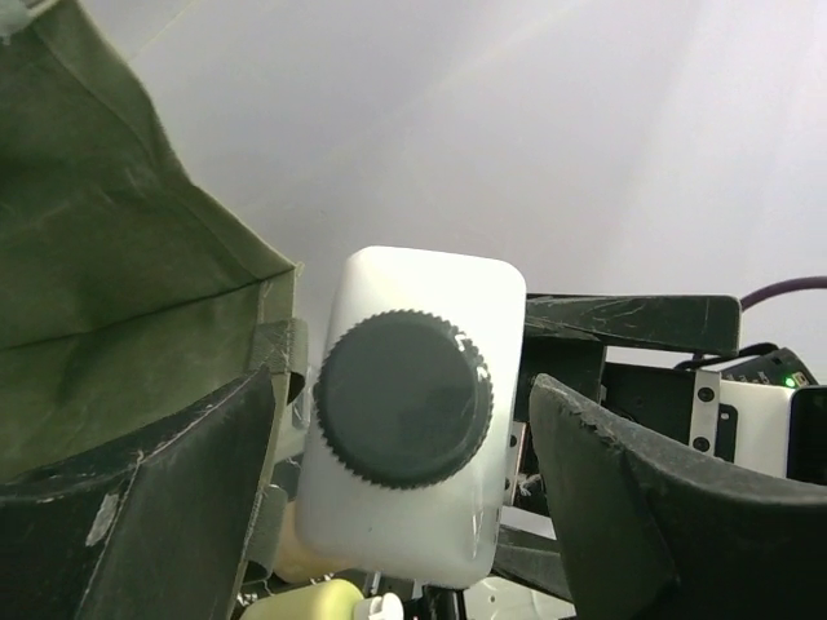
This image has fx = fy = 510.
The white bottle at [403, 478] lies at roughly 4.0 inches from the camera.
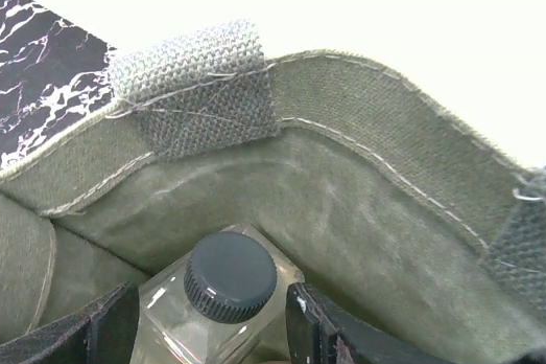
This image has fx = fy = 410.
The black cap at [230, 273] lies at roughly 6.2 inches from the camera.
